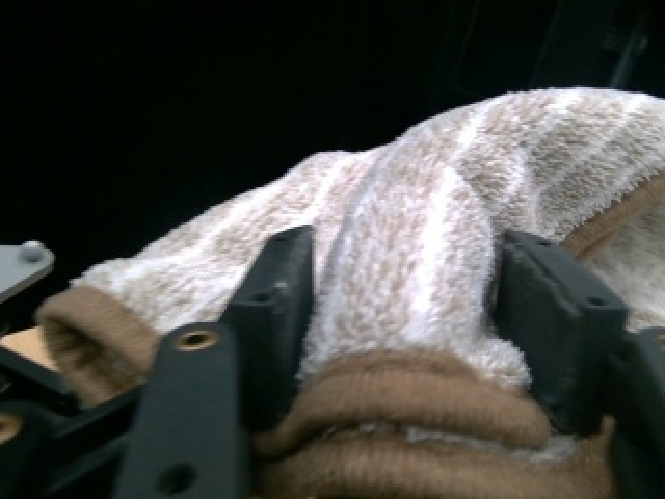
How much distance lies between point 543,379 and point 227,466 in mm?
54

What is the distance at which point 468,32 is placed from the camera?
1.38 m

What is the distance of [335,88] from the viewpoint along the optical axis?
1329 mm

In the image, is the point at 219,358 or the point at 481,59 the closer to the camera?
the point at 219,358

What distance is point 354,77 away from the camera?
1.36m

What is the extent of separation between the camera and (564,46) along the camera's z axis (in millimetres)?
1291

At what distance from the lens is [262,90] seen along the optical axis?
3.881ft

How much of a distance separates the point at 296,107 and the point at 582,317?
127.3 cm

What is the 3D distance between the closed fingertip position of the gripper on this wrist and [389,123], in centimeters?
145.2

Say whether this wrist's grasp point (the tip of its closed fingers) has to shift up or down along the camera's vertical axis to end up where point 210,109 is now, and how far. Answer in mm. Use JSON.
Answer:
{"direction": "up", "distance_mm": 345}

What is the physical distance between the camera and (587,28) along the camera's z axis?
1.27 meters

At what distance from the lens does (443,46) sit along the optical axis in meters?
1.39

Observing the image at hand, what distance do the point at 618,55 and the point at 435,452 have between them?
212.9 centimetres

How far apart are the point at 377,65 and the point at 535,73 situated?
0.48 meters

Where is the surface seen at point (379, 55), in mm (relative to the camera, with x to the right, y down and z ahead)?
(145, -596, 1373)

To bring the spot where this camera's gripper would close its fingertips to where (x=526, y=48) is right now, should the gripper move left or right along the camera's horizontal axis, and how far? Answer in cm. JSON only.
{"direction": "right", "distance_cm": 56.1}

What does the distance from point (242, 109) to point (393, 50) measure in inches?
21.14

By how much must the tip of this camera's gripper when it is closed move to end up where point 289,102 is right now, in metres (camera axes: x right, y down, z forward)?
(-0.132, -0.408, 1.138)

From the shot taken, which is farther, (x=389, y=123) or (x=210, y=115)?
(x=389, y=123)

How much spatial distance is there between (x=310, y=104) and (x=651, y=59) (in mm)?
1353

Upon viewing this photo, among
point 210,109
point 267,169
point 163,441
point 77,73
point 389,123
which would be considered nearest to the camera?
point 163,441

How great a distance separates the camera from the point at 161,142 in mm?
1064

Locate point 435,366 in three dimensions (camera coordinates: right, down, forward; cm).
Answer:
(1.7, 1.9, 7.3)

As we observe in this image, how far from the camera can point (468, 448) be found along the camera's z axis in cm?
6.7

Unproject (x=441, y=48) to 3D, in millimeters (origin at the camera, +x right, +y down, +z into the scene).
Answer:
(344, -630, 1391)

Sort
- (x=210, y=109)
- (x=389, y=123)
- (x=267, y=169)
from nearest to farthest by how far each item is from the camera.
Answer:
1. (x=210, y=109)
2. (x=267, y=169)
3. (x=389, y=123)

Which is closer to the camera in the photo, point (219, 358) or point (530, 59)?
point (219, 358)
